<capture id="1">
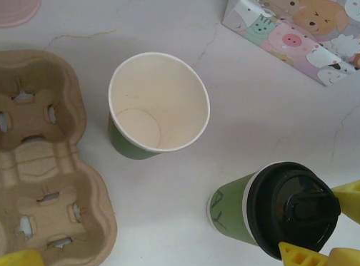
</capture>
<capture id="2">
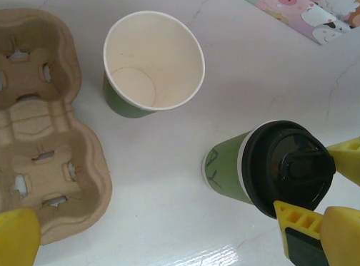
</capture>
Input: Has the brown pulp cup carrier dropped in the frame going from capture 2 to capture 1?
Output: yes
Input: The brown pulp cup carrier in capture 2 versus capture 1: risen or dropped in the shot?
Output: risen
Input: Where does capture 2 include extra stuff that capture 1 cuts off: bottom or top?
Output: bottom
